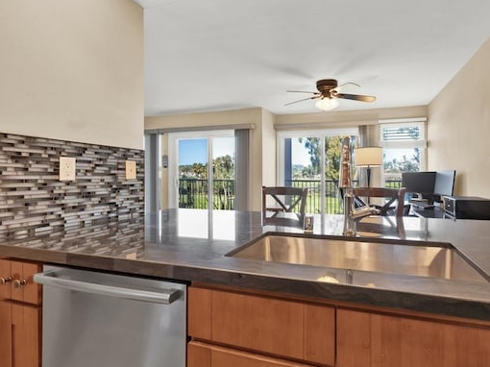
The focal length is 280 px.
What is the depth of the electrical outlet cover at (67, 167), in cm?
131.5
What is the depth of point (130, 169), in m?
1.678
